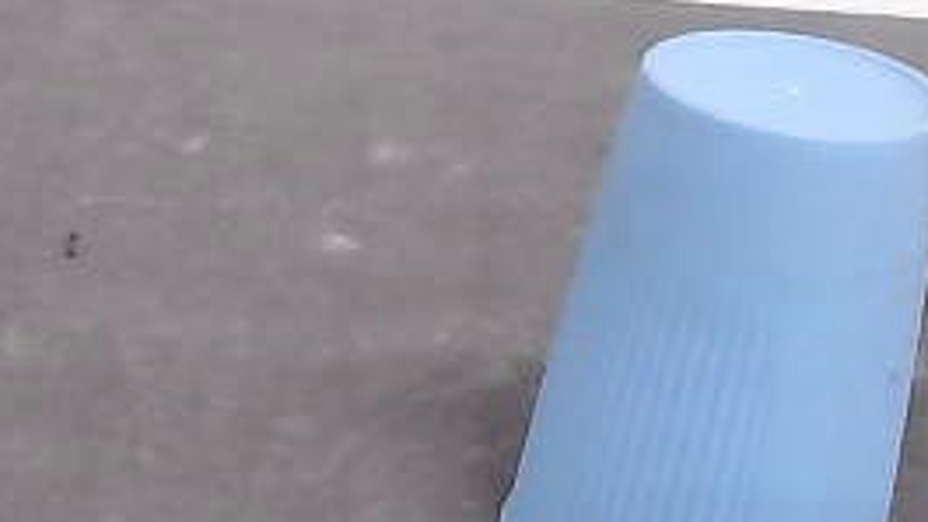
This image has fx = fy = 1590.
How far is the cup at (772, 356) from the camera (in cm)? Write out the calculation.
Physical size ~ 6.8 cm
Opposite edges: (559, 323), (908, 378)
Size in the image = sqrt((908 - 559)**2 + (378 - 323)**2) = 353 px
Depth = focal length * physical size / size in the image = 1590 * 6.8 / 353 = 30.6 cm
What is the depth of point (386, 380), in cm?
40.9
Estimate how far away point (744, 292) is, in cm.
28.5
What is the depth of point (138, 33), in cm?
61.2
